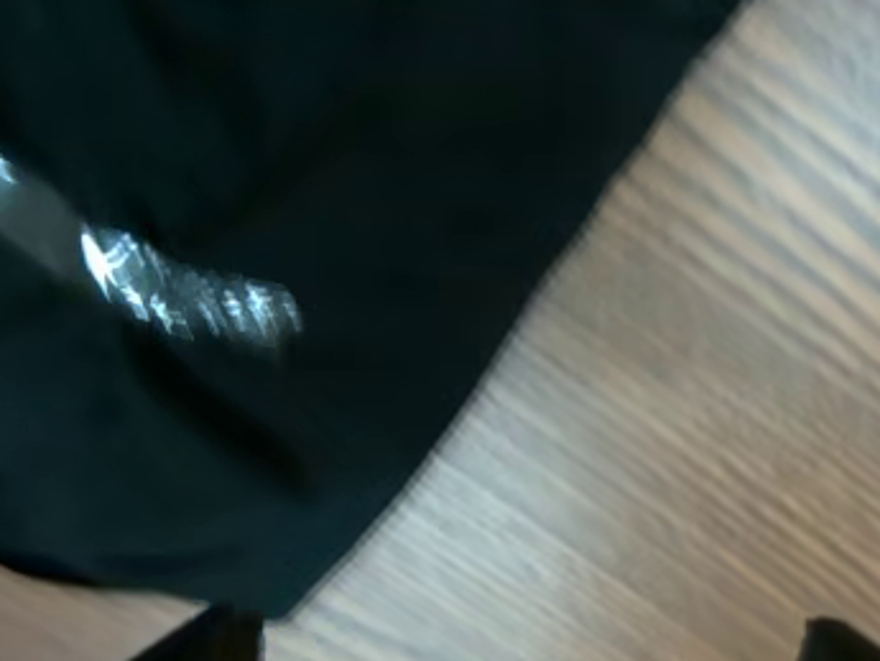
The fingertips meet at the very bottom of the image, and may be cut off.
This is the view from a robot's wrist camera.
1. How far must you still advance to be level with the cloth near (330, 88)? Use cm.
9.5
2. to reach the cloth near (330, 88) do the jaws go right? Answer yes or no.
no
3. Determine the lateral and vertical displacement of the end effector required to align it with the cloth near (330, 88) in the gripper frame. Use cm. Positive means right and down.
[-3.7, -4.9]
